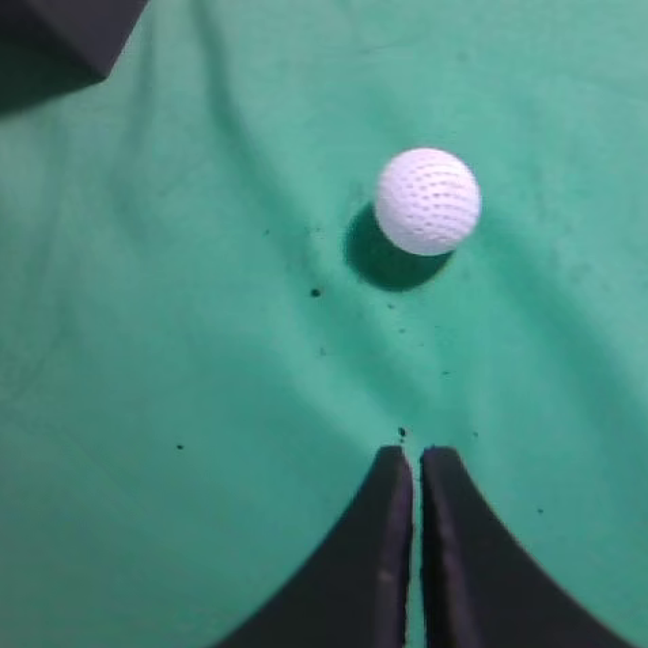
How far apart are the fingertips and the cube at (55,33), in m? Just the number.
0.235
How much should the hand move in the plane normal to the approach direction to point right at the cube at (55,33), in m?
0.133 left / 0.060 up
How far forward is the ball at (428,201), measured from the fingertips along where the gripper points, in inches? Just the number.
5.2
